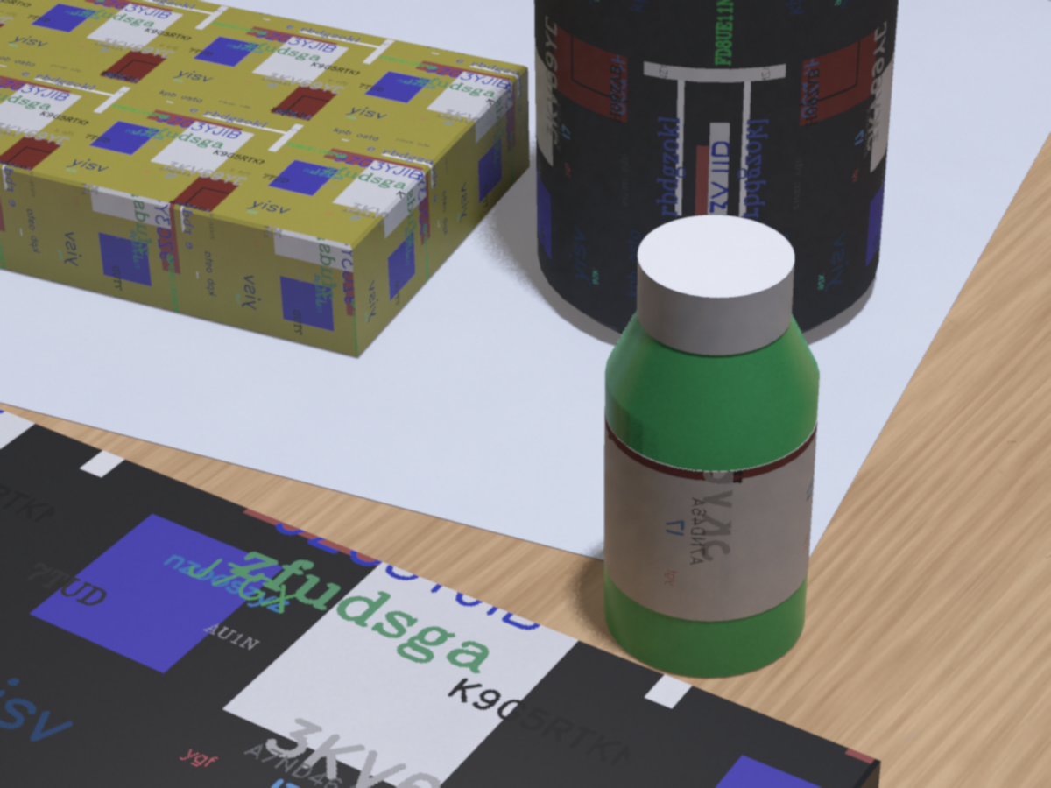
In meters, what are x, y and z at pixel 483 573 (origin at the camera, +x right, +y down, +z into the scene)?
(-0.009, 0.039, 0.562)

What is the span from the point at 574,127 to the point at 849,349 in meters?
0.087

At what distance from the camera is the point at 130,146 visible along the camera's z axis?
0.653m

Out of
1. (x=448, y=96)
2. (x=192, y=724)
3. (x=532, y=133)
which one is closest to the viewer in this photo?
(x=192, y=724)

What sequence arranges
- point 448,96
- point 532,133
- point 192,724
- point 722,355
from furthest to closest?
point 532,133 → point 448,96 → point 722,355 → point 192,724

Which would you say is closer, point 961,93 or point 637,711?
point 637,711

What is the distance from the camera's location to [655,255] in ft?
1.641

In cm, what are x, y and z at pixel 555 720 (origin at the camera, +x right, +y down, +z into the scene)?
(0.5, 5.6, 44.5)

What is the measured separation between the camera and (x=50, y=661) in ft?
1.508

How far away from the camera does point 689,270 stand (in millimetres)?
496

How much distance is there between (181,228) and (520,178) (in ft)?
0.357

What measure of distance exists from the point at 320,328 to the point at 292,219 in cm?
2.8

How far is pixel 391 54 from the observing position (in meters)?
0.692

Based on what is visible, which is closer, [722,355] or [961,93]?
[722,355]

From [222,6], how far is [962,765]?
32.2 centimetres

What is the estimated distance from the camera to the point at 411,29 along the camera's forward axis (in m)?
0.774

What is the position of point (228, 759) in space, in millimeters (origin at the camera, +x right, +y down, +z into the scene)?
(-50, 61, 438)

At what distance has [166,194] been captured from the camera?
0.634 m

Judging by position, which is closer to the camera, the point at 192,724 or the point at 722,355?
the point at 192,724

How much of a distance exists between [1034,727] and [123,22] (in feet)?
1.083

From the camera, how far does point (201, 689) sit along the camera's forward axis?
453 millimetres

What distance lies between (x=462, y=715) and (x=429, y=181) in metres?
0.226

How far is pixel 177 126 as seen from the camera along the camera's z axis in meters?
0.662
